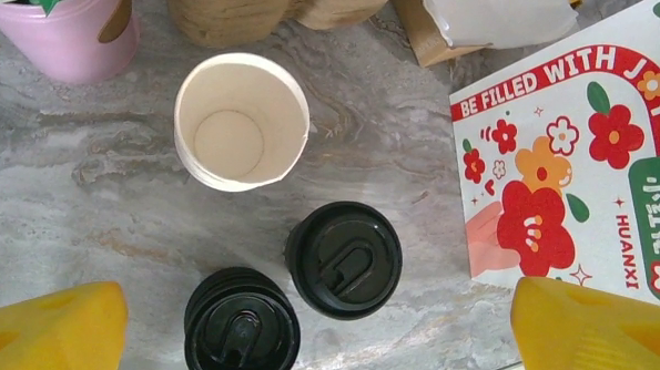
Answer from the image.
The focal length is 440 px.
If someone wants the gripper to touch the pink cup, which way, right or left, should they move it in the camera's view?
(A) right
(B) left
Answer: (B) left
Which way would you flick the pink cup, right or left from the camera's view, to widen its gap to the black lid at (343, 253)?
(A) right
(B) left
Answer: (B) left
